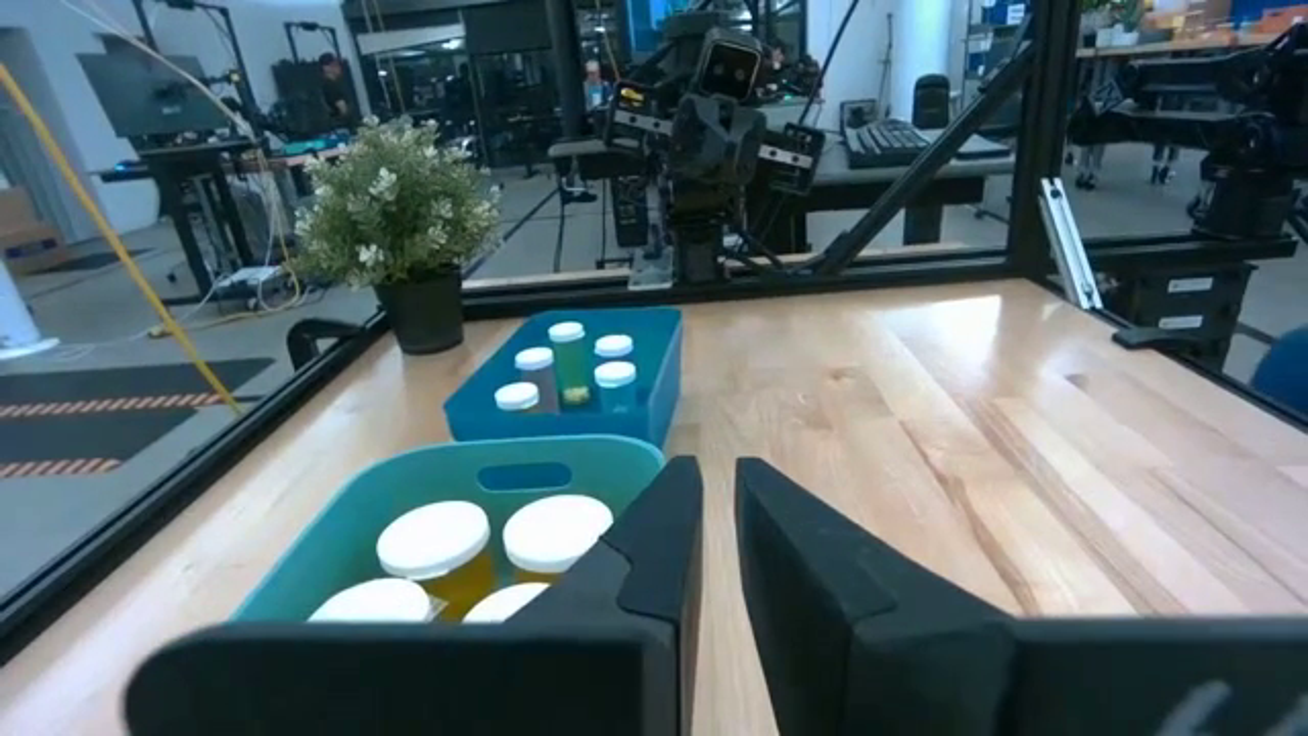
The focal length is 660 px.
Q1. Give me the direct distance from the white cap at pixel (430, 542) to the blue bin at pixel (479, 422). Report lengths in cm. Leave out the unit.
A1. 12.3

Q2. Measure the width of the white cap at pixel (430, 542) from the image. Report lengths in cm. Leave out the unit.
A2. 4.5

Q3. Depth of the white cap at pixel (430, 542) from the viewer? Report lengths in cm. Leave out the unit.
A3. 26.7

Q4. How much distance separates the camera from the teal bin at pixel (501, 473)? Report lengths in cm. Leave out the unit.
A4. 32.7

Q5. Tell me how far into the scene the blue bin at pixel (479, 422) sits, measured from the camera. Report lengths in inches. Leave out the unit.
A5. 15.1

